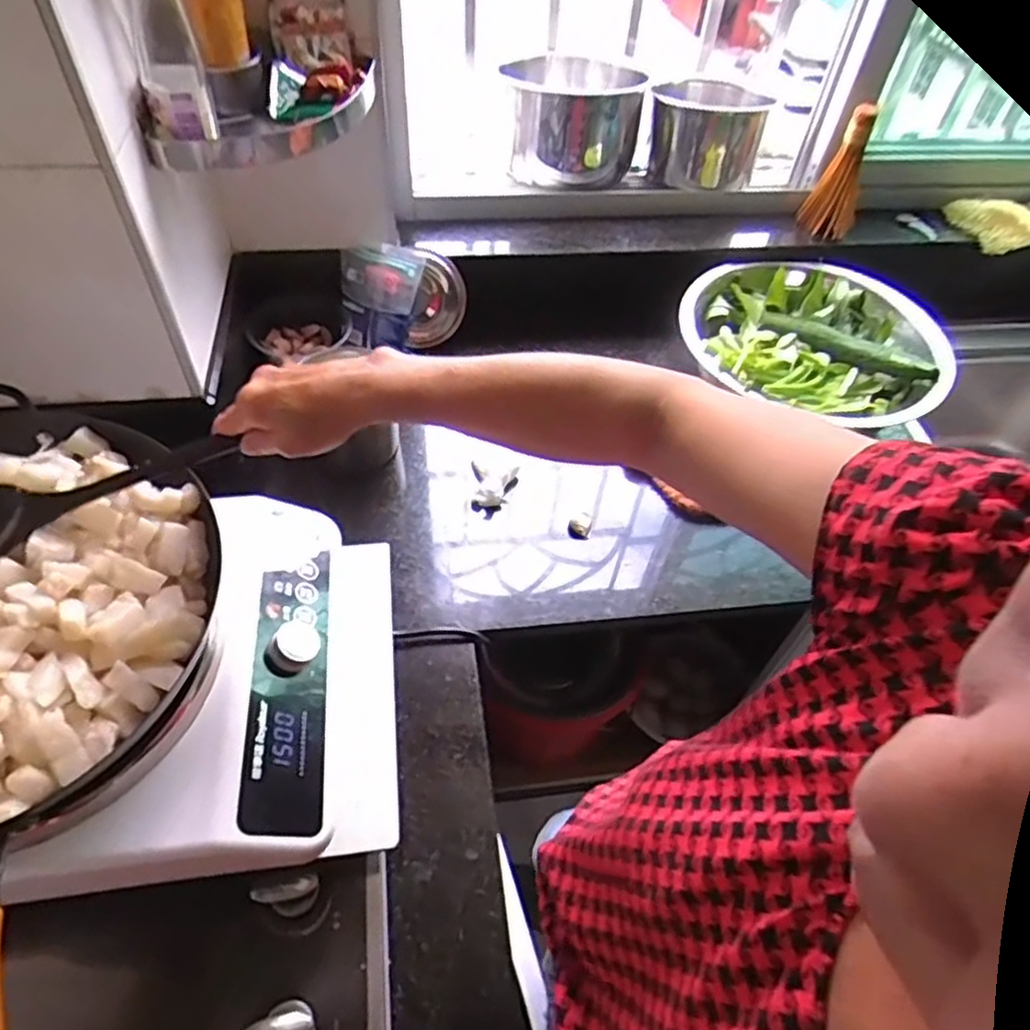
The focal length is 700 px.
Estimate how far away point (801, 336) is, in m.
0.948
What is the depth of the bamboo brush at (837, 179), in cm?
106.7
